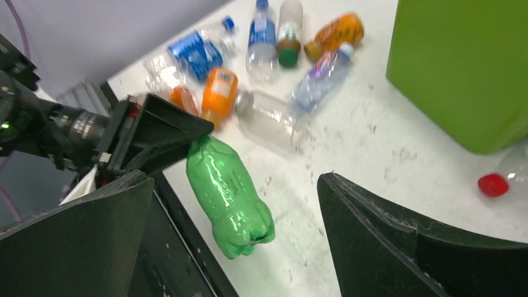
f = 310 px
**Would panning the wrist camera slightly left bring the red cap at (493, 184) nearer the image centre?**
no

**Of the green bottle at (238, 212) and the red cap at (493, 184), how many sit further left in the photo than the red cap at (493, 184): one or none?**
one

